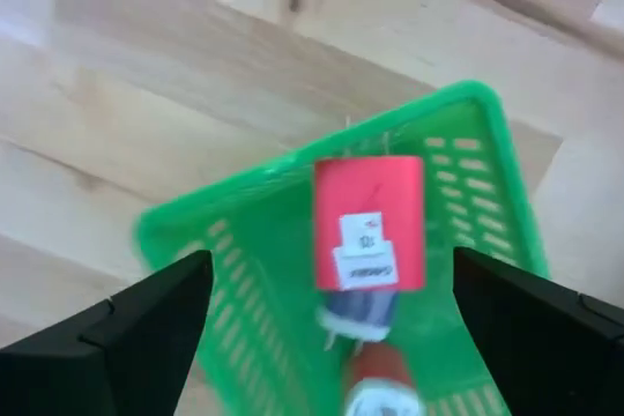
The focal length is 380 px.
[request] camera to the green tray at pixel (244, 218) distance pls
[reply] Approx. 17.1 cm
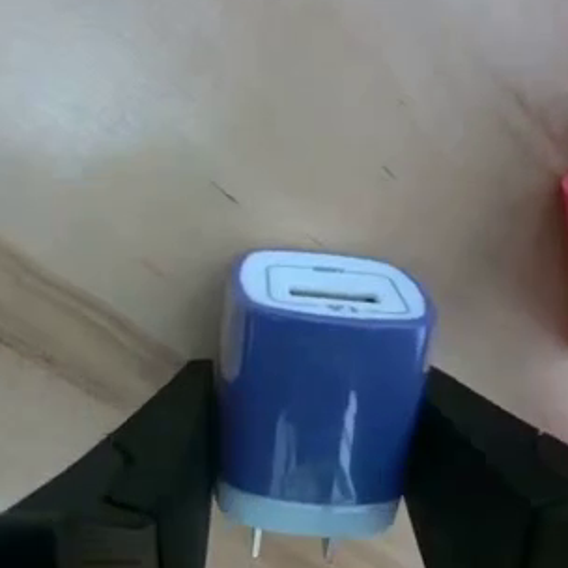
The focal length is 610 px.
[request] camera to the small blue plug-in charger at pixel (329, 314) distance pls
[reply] Approx. 7.9 cm
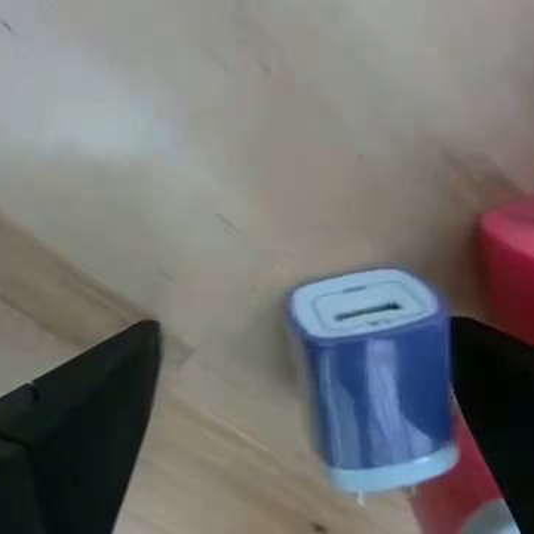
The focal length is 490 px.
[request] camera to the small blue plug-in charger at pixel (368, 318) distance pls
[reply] Approx. 9.0 cm
